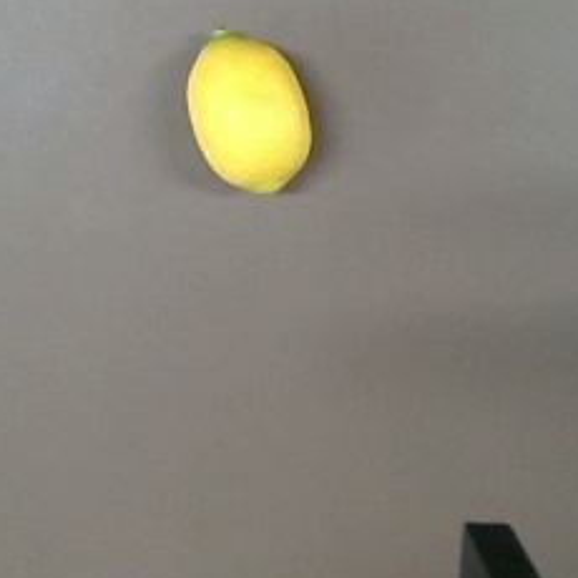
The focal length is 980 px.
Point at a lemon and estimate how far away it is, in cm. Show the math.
Position in the image: (247, 104)
Edges: (235, 33), (262, 192)
Size in pixels = √((262 - 235)² + (192 - 33)²) = 161 px
True size ≈ 8.6 cm
Depth = focal length · true size / size in pixels = 980 · 8.6 / 161 = 52.3 cm
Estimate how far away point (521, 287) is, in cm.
57.0
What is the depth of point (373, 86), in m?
0.56
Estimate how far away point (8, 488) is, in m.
0.59
